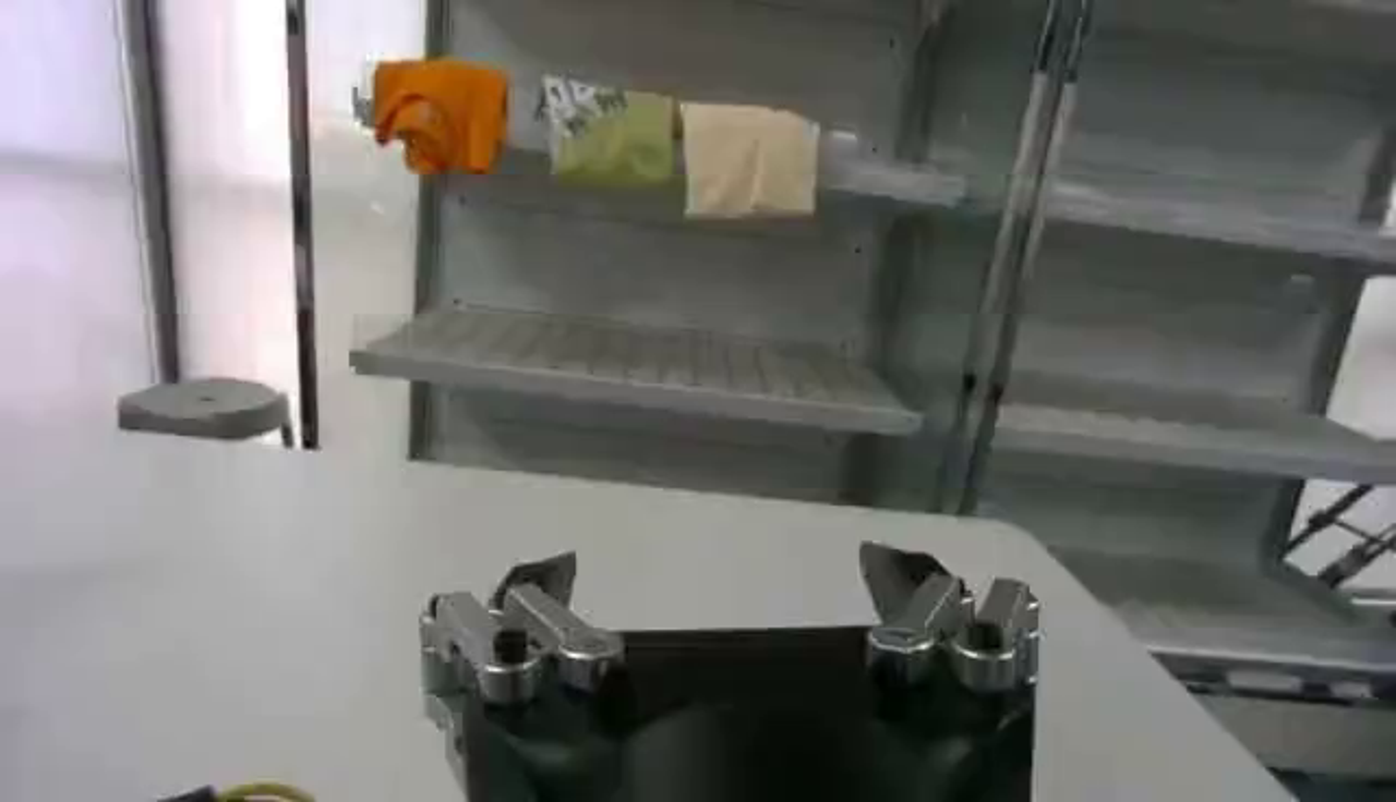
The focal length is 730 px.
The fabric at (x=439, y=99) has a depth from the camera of 994 mm.
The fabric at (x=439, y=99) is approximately 184 mm in width.
